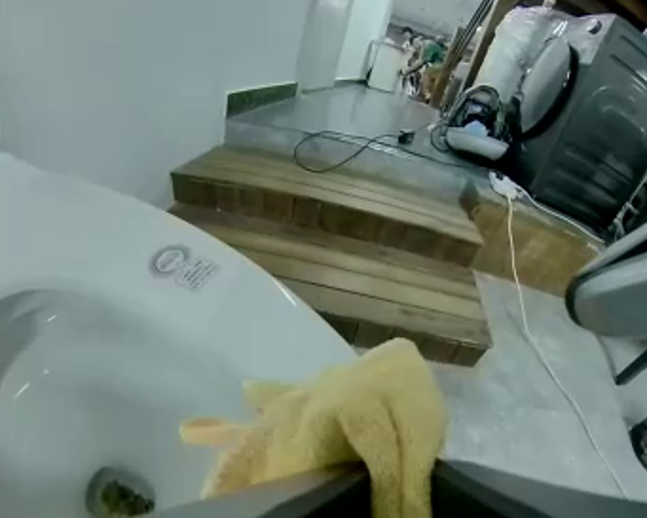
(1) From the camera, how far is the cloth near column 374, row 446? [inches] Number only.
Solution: 3.3
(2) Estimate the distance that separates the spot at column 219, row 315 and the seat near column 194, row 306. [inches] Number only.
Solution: 0.7
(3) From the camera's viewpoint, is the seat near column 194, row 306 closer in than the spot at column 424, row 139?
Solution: Yes
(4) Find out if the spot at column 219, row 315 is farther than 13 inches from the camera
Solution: No
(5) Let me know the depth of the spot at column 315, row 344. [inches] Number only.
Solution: 6.0
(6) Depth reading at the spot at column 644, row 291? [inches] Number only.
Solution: 2.3
